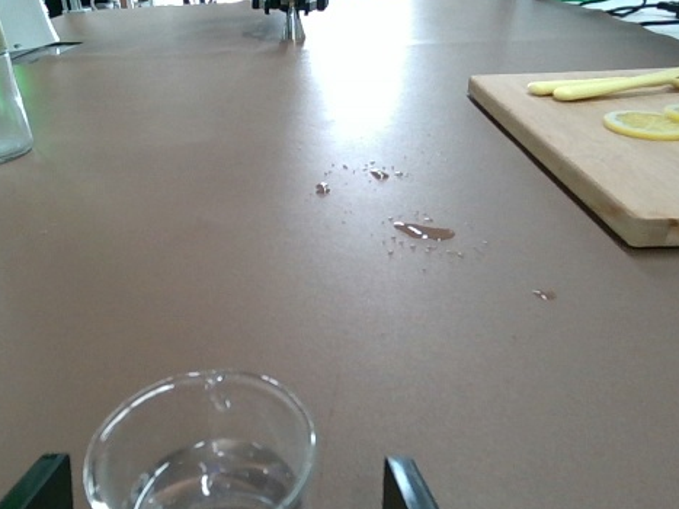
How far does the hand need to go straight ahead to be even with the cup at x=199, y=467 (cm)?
1.9 centimeters
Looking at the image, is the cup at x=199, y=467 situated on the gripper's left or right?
left
